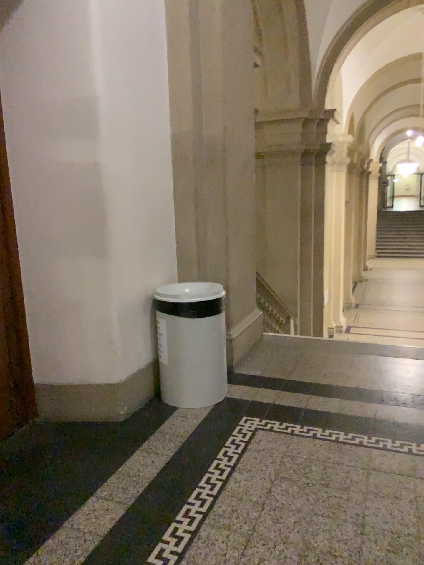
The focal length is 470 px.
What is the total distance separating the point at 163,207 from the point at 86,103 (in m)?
0.90

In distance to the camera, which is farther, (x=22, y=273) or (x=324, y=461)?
(x=22, y=273)

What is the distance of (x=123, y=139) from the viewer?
2.66 metres

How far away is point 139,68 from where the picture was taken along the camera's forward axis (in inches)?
112

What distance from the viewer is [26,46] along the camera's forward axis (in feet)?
8.07

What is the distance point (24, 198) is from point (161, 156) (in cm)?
95

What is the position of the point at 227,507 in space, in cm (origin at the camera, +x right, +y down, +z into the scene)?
(7, 97, 197)

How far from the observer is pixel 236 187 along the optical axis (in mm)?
3568

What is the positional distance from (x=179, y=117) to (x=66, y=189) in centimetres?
99

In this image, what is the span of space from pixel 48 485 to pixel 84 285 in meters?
1.05

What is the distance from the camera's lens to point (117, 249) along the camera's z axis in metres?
2.66

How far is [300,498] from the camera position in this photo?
2.00 meters

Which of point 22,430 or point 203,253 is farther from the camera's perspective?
point 203,253

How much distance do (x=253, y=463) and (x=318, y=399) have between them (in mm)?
849

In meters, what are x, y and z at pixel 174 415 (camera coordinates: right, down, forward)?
(-0.22, 0.84, 2.83)

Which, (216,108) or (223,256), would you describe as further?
(223,256)

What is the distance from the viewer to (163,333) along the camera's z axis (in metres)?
2.95

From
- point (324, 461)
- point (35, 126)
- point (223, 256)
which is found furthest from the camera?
point (223, 256)

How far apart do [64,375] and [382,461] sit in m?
1.81

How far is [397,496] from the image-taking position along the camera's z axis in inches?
78.9

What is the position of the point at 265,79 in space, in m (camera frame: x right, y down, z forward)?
(0.47, -1.71, 4.05)

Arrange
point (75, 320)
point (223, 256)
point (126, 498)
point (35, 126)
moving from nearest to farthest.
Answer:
point (126, 498)
point (35, 126)
point (75, 320)
point (223, 256)

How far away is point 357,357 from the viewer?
3682mm
